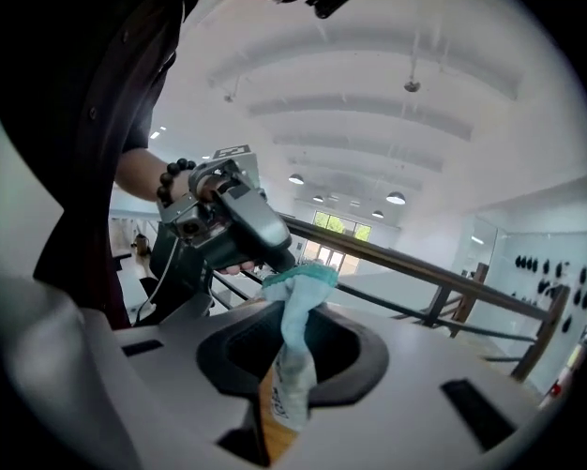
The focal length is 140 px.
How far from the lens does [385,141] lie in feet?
9.284

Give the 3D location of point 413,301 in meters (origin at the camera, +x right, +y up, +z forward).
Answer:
(1.746, -0.987, 1.575)

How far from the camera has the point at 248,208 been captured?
0.127 m

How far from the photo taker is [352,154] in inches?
153.69

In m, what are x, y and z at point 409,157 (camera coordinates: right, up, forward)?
(3.195, 2.115, 2.895)

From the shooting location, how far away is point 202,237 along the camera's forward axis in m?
0.159

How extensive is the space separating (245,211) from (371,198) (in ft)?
22.235

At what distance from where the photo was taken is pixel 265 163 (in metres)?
5.371

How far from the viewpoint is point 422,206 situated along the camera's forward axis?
145.81 inches

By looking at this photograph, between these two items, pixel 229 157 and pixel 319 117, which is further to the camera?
pixel 319 117

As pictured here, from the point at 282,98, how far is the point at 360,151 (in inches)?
104.08

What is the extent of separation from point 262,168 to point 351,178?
145.33 inches

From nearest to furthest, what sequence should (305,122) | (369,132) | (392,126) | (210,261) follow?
(210,261) → (392,126) → (369,132) → (305,122)

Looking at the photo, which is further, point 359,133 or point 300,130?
point 300,130

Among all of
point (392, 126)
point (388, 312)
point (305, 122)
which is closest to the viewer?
point (388, 312)

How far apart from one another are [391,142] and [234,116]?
441.6cm

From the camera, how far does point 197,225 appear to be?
0.151m

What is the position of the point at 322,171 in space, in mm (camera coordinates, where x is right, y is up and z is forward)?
(1186, 2638, 5438)

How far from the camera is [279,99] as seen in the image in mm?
2622

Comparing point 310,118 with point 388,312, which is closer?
point 388,312

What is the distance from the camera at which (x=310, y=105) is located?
2595 millimetres

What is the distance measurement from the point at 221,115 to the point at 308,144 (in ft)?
9.296

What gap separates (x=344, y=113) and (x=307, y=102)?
3.025 feet
